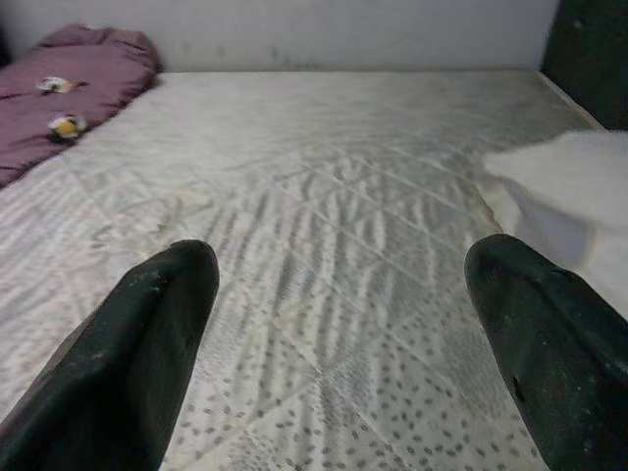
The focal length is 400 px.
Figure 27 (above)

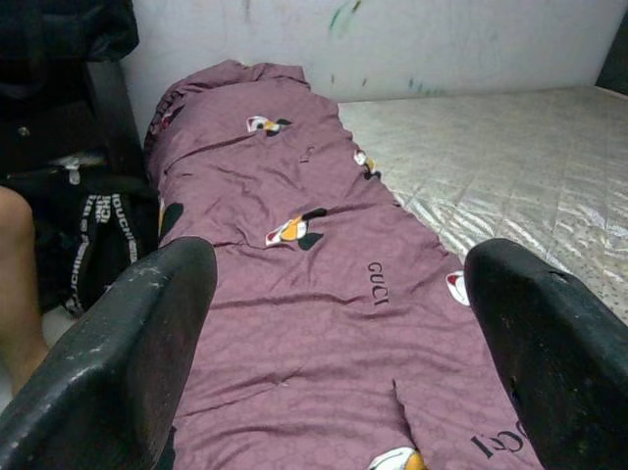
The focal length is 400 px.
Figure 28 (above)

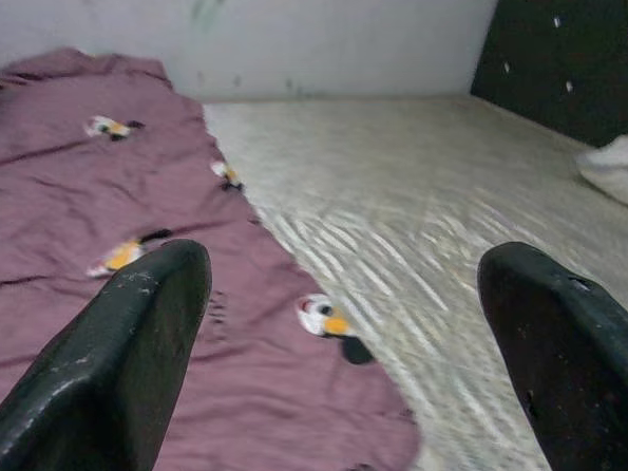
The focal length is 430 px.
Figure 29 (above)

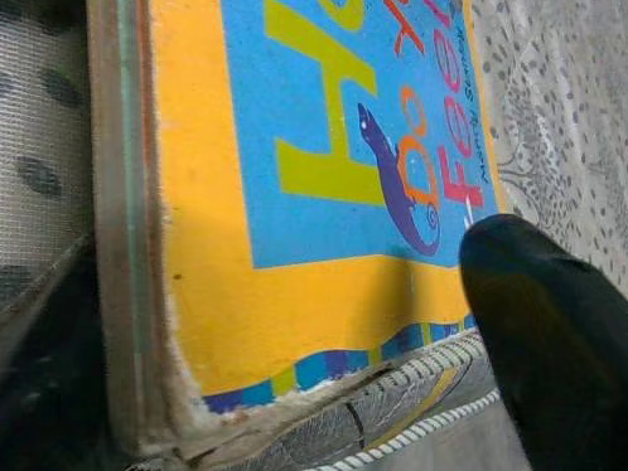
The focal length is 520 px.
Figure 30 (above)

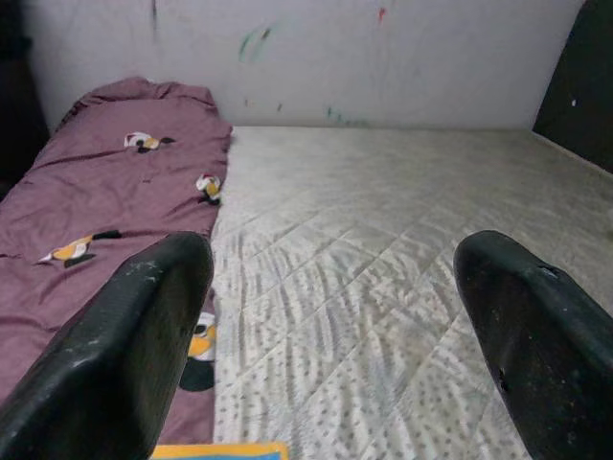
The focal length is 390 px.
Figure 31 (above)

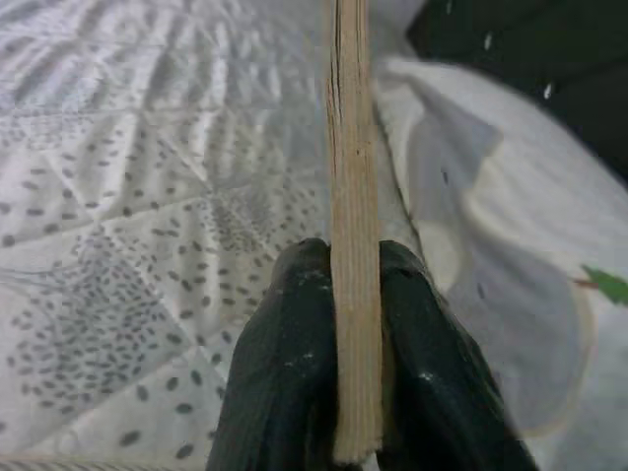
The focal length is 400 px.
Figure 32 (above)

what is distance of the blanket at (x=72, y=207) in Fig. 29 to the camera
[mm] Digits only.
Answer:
743
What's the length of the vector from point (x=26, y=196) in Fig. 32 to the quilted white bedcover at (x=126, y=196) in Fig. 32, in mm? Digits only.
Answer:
57
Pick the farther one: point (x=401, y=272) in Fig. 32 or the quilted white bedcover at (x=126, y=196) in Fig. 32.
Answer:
quilted white bedcover at (x=126, y=196) in Fig. 32
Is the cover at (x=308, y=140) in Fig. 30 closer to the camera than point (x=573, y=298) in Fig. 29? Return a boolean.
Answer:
false
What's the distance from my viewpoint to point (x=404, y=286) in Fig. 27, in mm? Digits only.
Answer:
534
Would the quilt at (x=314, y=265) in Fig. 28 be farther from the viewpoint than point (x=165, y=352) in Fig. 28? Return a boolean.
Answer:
true
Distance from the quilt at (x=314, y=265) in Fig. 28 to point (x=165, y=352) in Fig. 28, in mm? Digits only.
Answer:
570
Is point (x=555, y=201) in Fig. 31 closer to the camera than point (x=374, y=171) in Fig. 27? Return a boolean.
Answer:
false
